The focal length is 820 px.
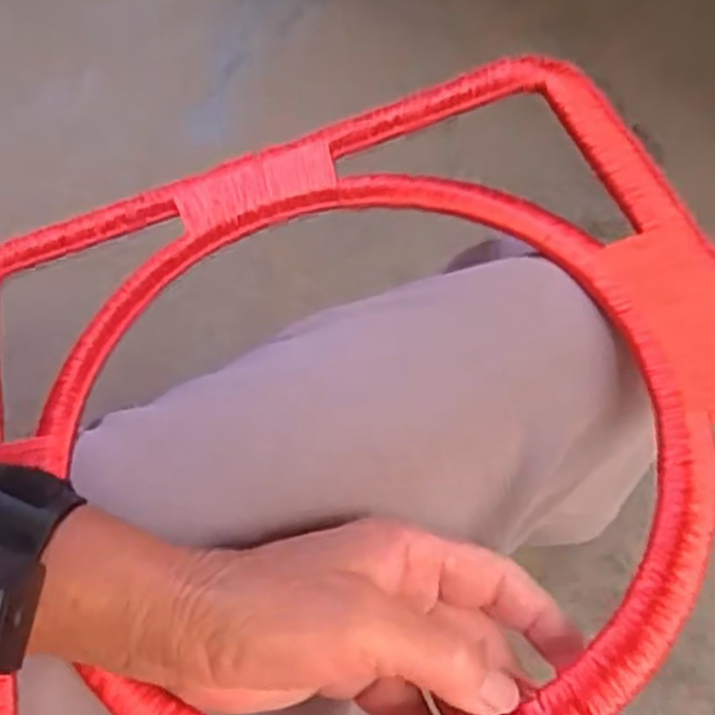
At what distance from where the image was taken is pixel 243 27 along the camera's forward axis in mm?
1268

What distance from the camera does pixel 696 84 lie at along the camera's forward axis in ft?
3.757

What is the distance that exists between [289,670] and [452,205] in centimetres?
22.8

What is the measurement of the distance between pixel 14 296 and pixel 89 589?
0.802m

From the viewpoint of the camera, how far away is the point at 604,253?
363 mm

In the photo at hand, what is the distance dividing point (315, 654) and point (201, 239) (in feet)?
0.731

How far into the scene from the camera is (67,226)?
42.2cm

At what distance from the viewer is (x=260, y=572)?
269 mm

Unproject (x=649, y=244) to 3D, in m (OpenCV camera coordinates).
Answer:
(0.117, -0.047, 0.364)

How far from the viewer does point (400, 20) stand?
1.284 metres

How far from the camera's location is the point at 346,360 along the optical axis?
360mm

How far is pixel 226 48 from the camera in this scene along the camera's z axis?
1244 millimetres

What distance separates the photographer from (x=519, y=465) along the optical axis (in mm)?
353

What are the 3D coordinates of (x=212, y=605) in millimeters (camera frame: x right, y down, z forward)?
(-49, 81, 261)

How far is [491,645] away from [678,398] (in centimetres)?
11.5

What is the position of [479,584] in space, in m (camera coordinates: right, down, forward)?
(0.041, 0.082, 0.308)
